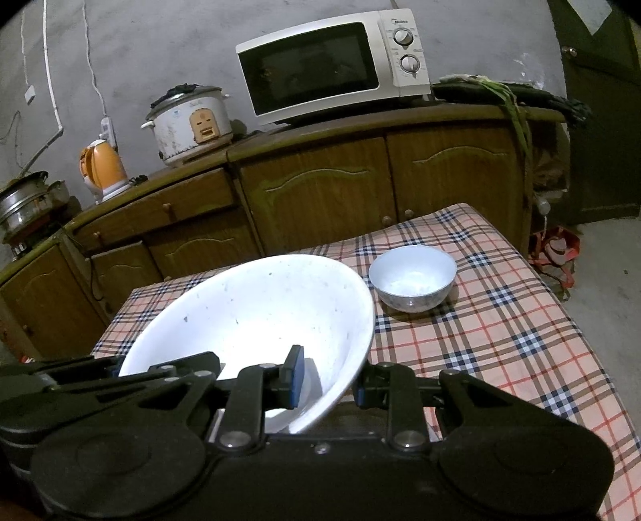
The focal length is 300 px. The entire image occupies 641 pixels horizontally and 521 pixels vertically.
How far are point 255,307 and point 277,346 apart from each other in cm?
3.0

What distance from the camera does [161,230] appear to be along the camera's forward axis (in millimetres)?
830

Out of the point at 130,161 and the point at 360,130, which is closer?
the point at 360,130

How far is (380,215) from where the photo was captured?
2.443 feet

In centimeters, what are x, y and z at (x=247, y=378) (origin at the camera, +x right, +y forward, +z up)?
(-2.1, 8.2, -2.8)

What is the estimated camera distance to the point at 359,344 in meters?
0.111

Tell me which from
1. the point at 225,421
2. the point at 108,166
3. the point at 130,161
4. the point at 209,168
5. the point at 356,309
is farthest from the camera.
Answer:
the point at 130,161

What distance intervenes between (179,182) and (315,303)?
28.62 inches

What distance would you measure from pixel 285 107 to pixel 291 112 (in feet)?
0.080

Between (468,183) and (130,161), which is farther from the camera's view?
(130,161)

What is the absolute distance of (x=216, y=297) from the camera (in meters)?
0.194

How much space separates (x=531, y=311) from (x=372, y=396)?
1.284ft

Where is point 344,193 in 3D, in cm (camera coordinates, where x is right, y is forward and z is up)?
(5.9, 72.5, 21.9)

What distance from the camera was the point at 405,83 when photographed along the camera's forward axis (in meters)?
0.611

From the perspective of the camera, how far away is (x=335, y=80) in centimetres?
63.0

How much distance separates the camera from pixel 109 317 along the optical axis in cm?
106.1

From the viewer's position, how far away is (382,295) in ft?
1.350

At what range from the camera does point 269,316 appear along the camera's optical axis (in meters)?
0.193

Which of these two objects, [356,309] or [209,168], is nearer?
[356,309]

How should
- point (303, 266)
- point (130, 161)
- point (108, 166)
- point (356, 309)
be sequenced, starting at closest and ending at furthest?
point (356, 309) < point (303, 266) < point (108, 166) < point (130, 161)

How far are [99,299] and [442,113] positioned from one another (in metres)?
1.370

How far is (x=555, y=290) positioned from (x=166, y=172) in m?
1.407

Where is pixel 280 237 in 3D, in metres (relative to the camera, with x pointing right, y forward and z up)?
(-0.110, 0.808, 0.119)
